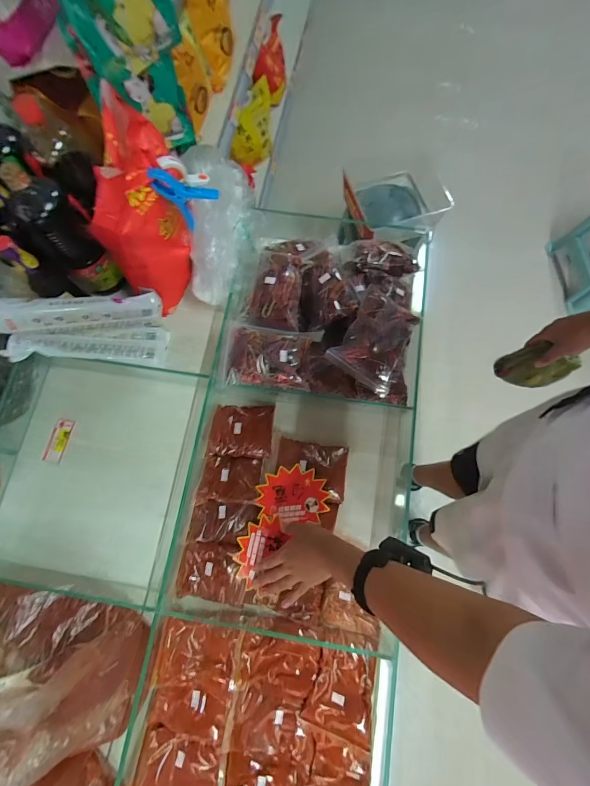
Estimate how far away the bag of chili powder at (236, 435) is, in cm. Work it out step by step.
Endpoints: (209, 432), (272, 432)
Actual size ≈ 12.6 cm
Size in the image = 272 − 209 = 63 px
Focal length ≈ 350 px
Depth = focal length × actual size / size in the image = 350 × 12.6 / 63 = 70.0 cm
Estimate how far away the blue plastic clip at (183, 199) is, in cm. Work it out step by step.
Endpoints: (148, 169), (192, 232)
Actual size ≈ 13.7 cm
Size in the image = √((192 − 148)² + (232 − 169)²) = 77 px
Depth = focal length × actual size / size in the image = 350 × 13.7 / 77 = 62.3 cm
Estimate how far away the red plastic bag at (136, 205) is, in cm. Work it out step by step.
Endpoints: (106, 83), (164, 316)
Actual size ≈ 45.8 cm
Size in the image = √((164 − 106)² + (316 − 83)²) = 240 px
Depth = focal length × actual size / size in the image = 350 × 45.8 / 240 = 66.8 cm
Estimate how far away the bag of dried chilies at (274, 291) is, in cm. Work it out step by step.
Endpoints: (277, 251), (272, 328)
Actual size ≈ 15.6 cm
Size in the image = √((277 − 272)² + (328 − 251)²) = 77 px
Depth = focal length × actual size / size in the image = 350 × 15.6 / 77 = 70.9 cm
